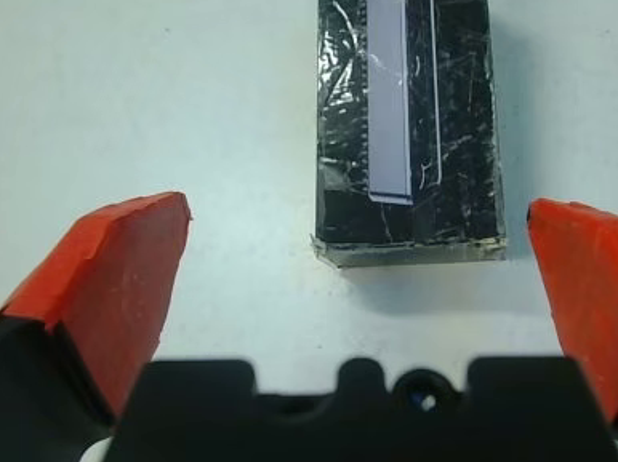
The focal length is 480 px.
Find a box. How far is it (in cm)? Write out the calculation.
Location: (407, 125)
Endpoints: (318, 96), (492, 82)
Span in pixels = √((492 − 318)² + (96 − 82)²) = 175 px
Real span ≈ 5.3 cm
Depth = focal length × real span ÷ span in pixels = 480 × 5.3 ÷ 175 = 14.5 cm
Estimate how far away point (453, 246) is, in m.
0.137
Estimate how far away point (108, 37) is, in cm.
24.3
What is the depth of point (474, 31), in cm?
14.5
